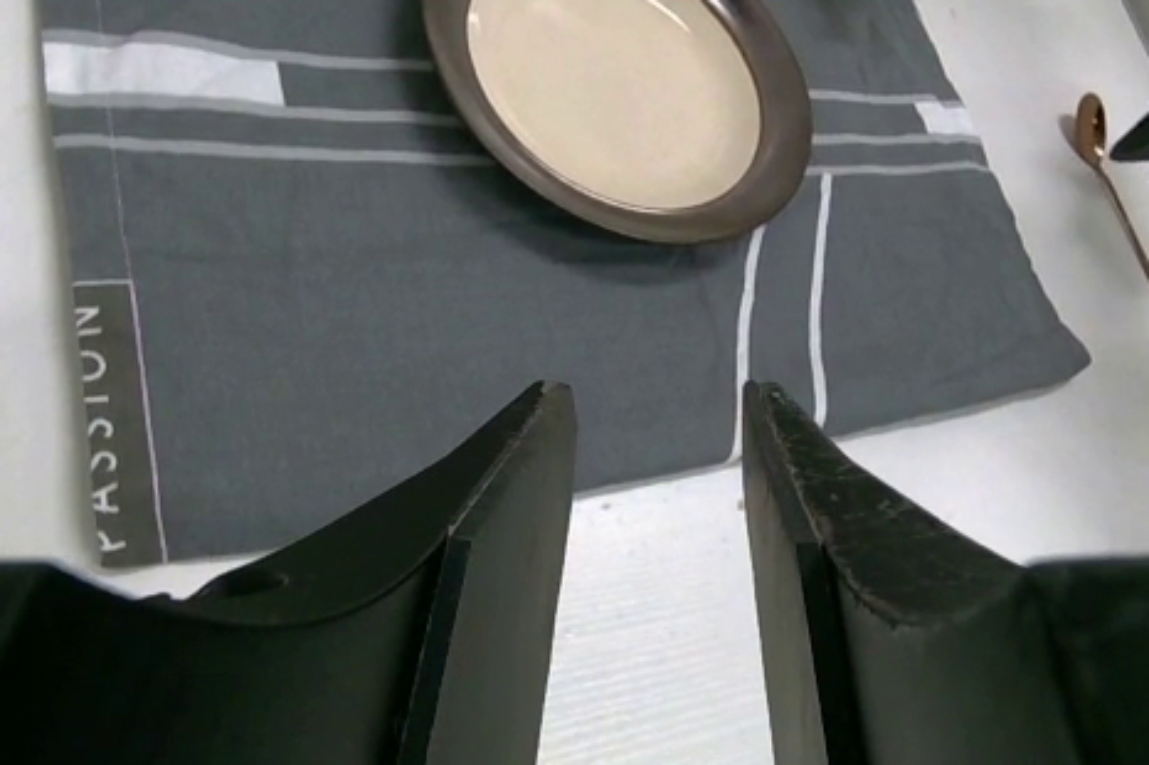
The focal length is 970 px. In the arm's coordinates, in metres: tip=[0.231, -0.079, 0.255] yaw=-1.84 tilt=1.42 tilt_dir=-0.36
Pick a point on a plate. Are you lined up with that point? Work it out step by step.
Plate: pixel (610, 57)
Spot straight below the gripper: (334, 640)
Offset right in the image ~ 0.092 m
Offset up in the image ~ 0.303 m
Image right, in the arm's axes = (cos(yaw), sin(yaw)) = (cos(-1.84), sin(-1.84)) = (-0.266, -0.964)
Image up, in the arm's axes = (-sin(yaw), cos(yaw)) = (0.964, -0.266)
Move = offset right * image right + offset up * image up = 0.092 * (-0.266, -0.964) + 0.303 * (0.964, -0.266) = (0.268, -0.169) m
Target = tip + move = (0.231, -0.079) + (0.268, -0.169) = (0.499, -0.248) m
Length of the move = sqrt(0.268**2 + (-0.169)**2) = 0.317 m
Lined up (within 0.02 m)? 0.317 >= 0.02, so no
